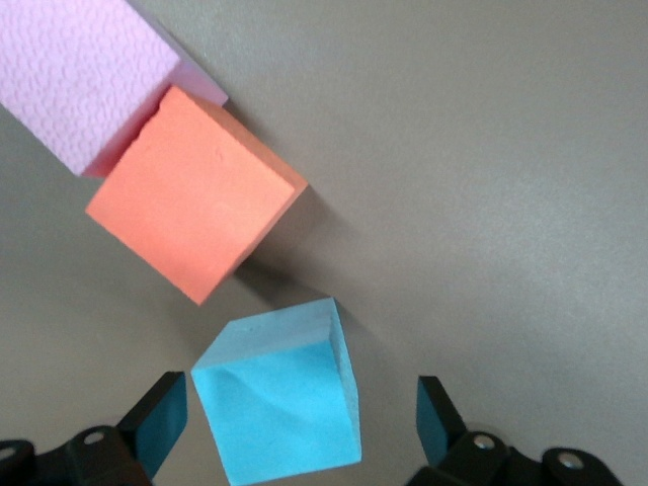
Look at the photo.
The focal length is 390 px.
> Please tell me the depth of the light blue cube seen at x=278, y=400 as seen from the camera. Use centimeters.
16.6
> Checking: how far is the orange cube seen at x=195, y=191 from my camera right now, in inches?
5.9
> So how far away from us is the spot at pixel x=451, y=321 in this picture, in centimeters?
21.6
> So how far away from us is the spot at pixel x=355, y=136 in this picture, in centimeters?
20.1
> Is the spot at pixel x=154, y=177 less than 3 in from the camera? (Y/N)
N.
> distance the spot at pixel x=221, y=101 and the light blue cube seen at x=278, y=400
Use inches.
5.7
